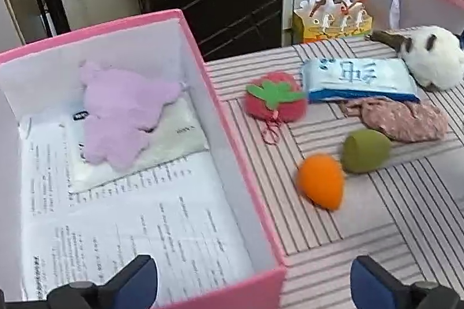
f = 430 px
grip width for the red strawberry plush ... 6.0 centimeters.
the blue-and-white tissue pack vs the pink box farther ... The blue-and-white tissue pack.
